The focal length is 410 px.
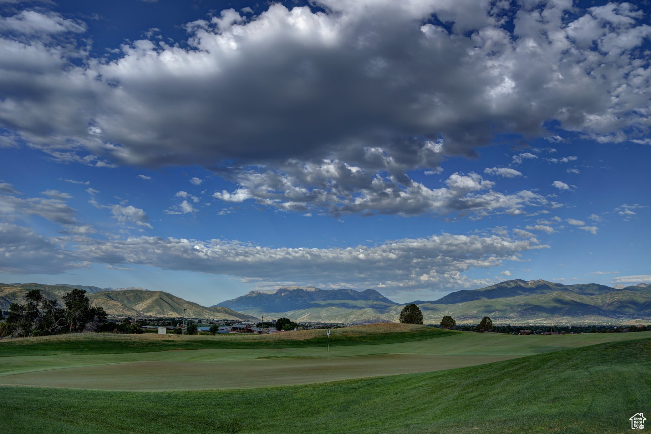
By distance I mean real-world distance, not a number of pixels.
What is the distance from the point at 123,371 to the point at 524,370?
39.5 m

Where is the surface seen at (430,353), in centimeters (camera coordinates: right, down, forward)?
(1899, 2476, 7375)

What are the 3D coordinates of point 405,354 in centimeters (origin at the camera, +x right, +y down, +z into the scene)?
(1408, 2415, 7119)

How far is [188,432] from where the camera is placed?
60.6 ft

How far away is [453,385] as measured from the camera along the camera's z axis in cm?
2466

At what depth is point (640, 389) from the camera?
595 inches

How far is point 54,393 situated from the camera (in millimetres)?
22859

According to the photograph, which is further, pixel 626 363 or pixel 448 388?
pixel 448 388

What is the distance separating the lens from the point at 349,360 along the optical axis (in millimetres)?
61312

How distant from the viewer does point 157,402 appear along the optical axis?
24.0 m

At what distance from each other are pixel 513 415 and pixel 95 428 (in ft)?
55.3

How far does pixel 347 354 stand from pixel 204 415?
56997mm

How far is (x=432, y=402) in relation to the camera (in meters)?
22.1

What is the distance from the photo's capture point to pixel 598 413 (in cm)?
1380

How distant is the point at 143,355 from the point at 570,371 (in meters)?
65.1

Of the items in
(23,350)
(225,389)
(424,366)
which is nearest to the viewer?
(225,389)

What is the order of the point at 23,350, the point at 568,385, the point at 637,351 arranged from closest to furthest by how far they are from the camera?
the point at 568,385 < the point at 637,351 < the point at 23,350

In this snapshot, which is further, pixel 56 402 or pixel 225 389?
pixel 225 389

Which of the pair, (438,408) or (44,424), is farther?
(438,408)

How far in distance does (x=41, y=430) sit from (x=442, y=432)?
15169 mm

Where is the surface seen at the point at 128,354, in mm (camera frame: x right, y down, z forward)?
(-33441, 23324, 68938)

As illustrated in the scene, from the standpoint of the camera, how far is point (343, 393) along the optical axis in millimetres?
28203

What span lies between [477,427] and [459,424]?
119cm
